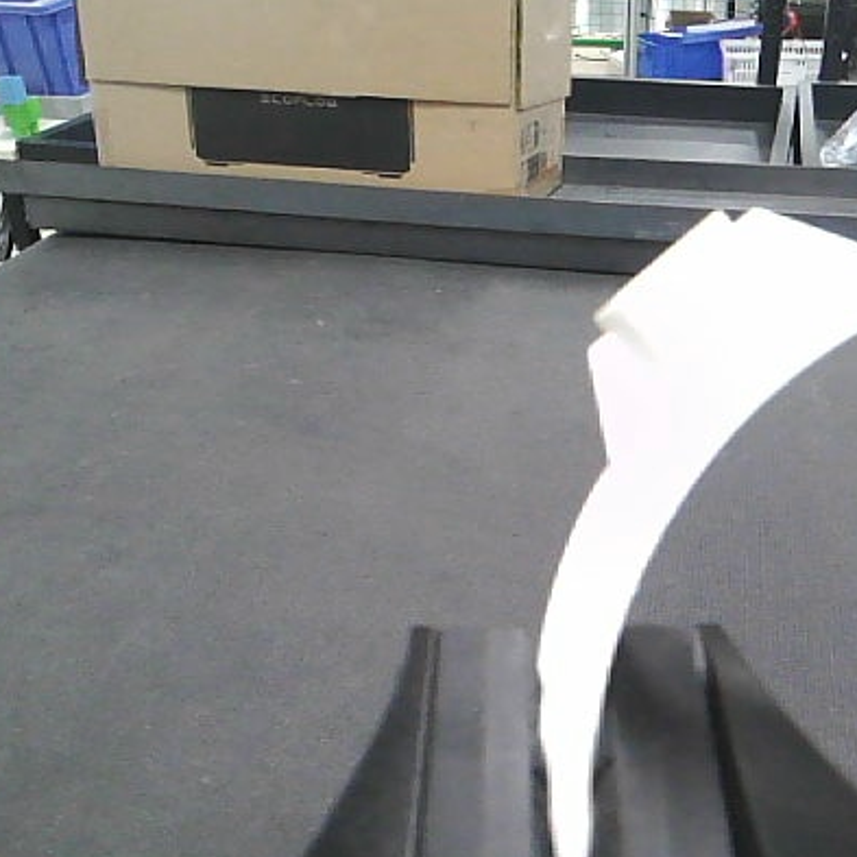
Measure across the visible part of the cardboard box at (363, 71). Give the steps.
Actual size ≈ 51.0 cm
Edges: (86, 60), (570, 80)
Size in pixels = √((570 - 86)² + (80 - 60)²) = 484 px
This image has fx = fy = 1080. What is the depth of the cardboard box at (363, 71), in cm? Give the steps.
Distance from the camera = focal length · actual size / size in pixels = 1080 · 51.0 / 484 = 113.8 cm
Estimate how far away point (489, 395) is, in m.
0.891
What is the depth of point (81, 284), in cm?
110.1
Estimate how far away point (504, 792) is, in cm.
8.7
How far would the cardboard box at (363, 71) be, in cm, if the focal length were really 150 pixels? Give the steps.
Distance from the camera = focal length · actual size / size in pixels = 150 · 51.0 / 484 = 15.8 cm
